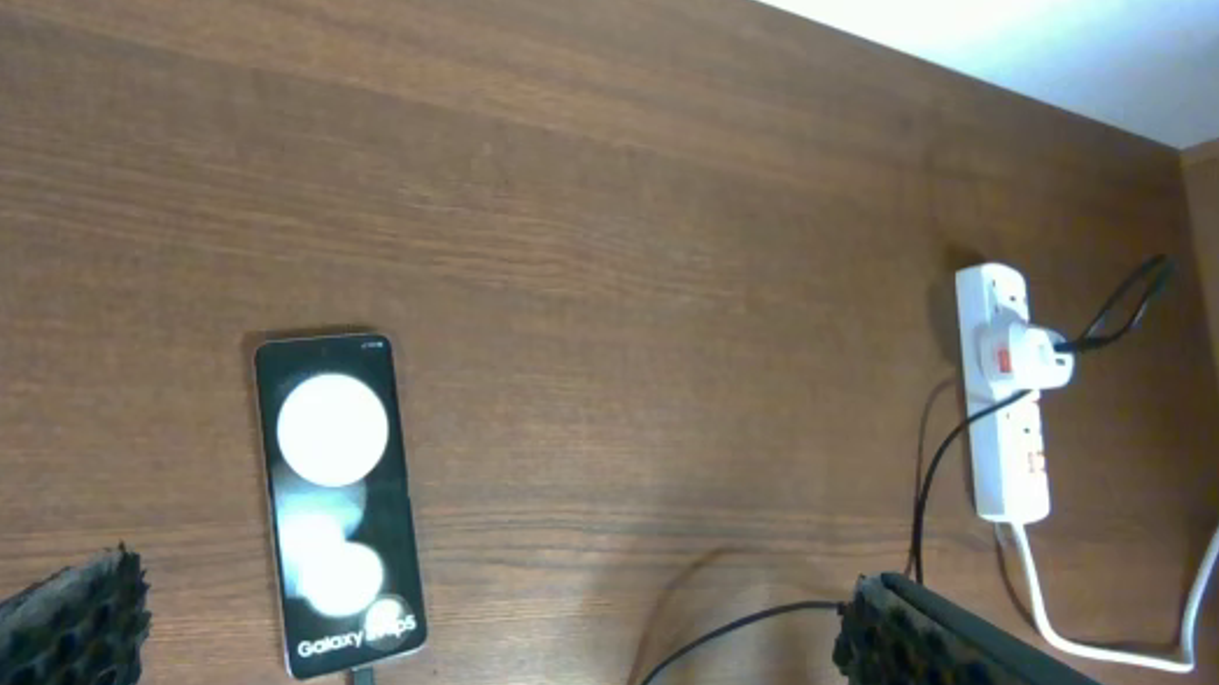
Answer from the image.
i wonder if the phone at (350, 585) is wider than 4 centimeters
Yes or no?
yes
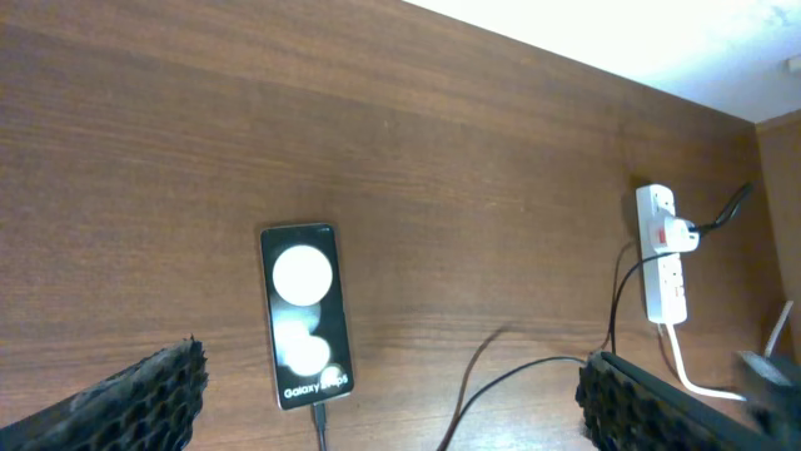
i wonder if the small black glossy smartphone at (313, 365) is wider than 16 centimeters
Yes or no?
no
